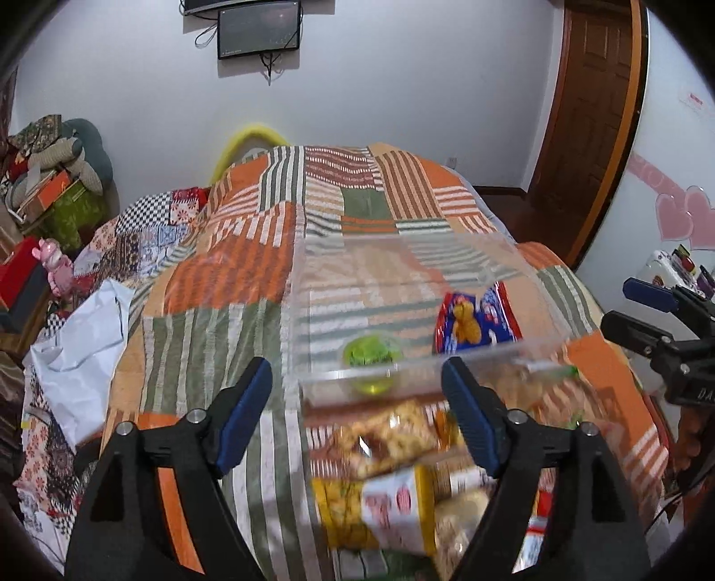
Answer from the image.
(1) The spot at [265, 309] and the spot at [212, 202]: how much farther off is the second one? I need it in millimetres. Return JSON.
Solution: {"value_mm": 345}
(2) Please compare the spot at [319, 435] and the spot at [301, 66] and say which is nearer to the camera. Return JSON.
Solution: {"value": "spot at [319, 435]"}
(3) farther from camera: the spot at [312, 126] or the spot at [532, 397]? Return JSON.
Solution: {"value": "spot at [312, 126]"}
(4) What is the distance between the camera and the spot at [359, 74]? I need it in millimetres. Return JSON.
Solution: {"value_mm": 1135}
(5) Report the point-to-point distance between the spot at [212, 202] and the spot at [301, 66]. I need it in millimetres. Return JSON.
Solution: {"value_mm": 974}
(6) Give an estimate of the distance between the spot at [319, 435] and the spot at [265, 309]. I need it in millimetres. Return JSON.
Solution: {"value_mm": 144}
